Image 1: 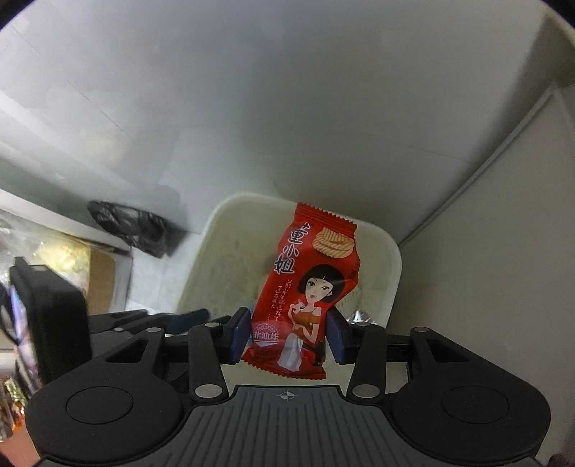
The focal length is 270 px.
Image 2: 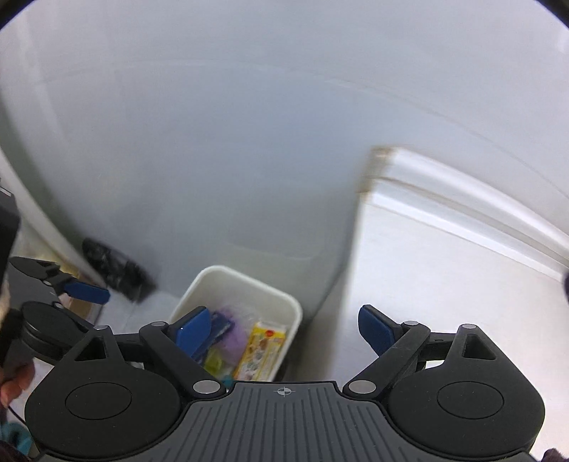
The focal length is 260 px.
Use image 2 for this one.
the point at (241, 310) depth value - 618 mm.
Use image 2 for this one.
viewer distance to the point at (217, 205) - 437 mm.
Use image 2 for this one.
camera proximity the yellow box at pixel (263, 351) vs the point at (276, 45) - The point at (276, 45).
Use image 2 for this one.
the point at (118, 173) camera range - 435 mm.
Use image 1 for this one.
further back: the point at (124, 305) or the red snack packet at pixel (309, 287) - The point at (124, 305).
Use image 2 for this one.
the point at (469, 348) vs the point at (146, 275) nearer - The point at (469, 348).
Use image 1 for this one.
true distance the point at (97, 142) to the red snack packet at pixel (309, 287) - 285 mm.
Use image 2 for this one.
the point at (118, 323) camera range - 884 mm.
